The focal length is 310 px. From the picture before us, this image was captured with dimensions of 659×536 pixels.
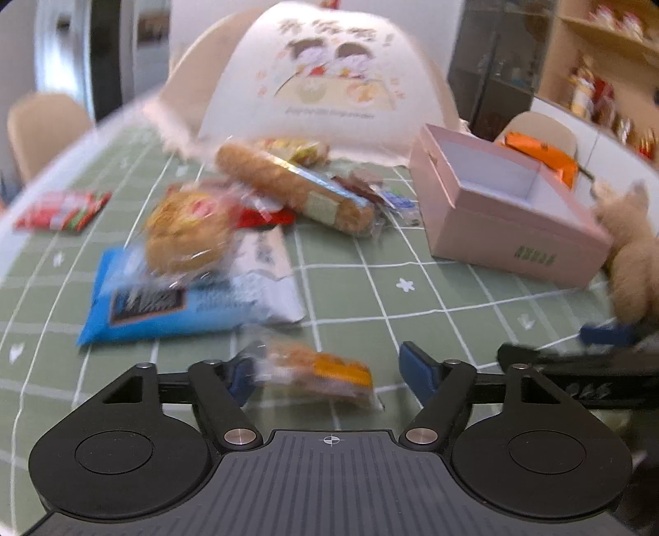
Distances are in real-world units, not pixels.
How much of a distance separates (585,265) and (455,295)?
0.164 metres

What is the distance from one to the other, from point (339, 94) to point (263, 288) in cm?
31.7

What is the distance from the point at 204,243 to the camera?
0.165 meters

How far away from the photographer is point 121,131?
42.7 cm

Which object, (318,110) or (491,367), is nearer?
(491,367)

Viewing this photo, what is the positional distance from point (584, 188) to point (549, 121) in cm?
31.9

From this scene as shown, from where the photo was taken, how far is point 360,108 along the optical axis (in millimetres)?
376

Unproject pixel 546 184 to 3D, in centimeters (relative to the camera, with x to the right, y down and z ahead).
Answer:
(29.5, -12.0, 33.4)

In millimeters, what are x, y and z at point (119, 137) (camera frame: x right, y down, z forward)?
(-365, -232, 401)

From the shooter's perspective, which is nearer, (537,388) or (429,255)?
(537,388)

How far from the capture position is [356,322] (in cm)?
19.1

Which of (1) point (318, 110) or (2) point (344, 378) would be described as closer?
(2) point (344, 378)

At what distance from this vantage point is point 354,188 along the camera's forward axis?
0.846ft

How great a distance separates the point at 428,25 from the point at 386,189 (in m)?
1.933

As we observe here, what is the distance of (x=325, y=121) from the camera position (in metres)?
0.372

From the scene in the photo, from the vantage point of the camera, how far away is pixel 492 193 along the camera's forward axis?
37.3 centimetres

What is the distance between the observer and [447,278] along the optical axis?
233 mm

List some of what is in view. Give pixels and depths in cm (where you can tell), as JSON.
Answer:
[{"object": "long bread roll", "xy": [296, 194], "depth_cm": 23.6}, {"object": "orange snack", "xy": [317, 371], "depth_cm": 11.9}, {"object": "blue packet", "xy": [173, 305], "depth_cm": 16.0}, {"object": "white mesh food cover", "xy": [325, 83]}, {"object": "round bun", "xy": [185, 231], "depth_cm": 16.1}, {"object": "red packet", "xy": [61, 210]}]
